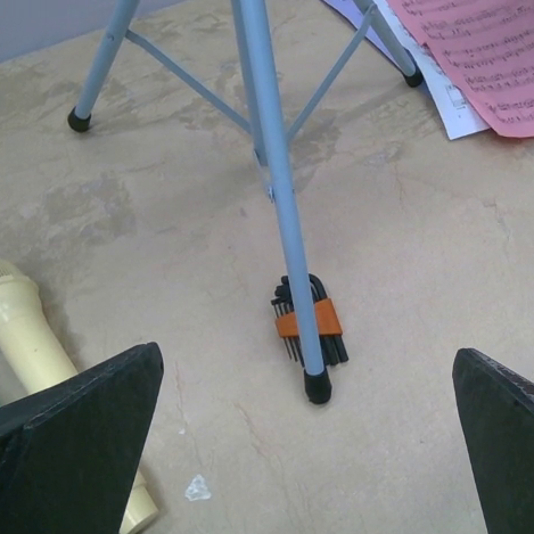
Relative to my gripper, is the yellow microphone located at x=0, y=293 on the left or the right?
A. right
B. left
B
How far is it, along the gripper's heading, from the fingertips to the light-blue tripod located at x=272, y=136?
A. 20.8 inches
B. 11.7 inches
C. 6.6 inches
C
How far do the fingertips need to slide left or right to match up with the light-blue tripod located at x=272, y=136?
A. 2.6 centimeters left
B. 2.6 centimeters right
A
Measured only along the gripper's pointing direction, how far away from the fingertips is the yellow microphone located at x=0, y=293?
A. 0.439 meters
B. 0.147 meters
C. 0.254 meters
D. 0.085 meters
B
